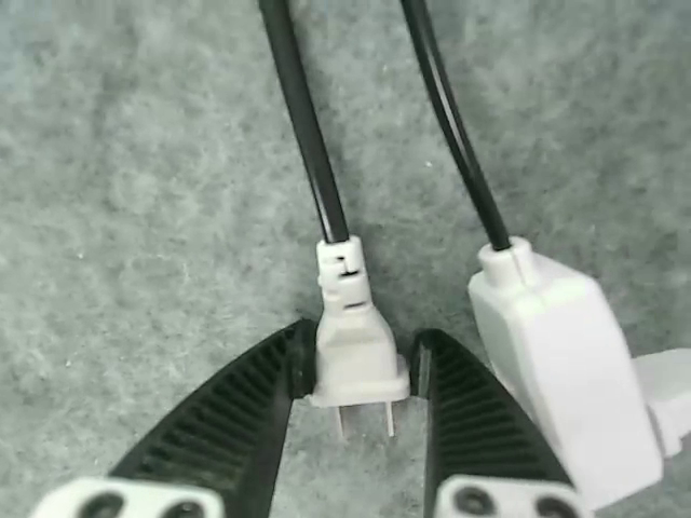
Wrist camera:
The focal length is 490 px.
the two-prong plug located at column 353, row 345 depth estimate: 111 millimeters
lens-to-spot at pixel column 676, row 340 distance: 121 millimeters
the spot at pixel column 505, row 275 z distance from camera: 98 millimeters
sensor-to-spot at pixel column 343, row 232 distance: 106 millimeters
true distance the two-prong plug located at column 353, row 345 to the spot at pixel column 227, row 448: 36 millimeters
